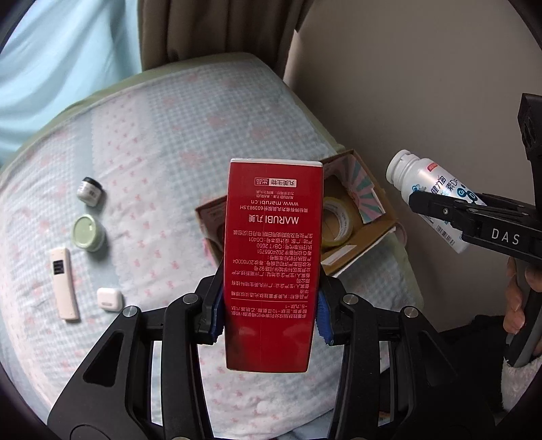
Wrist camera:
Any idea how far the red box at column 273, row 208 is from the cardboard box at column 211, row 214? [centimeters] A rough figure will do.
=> 26
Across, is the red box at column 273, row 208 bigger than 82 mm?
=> no
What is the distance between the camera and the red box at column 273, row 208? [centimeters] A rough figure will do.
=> 8
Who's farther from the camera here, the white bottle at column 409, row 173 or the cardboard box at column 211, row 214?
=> cardboard box
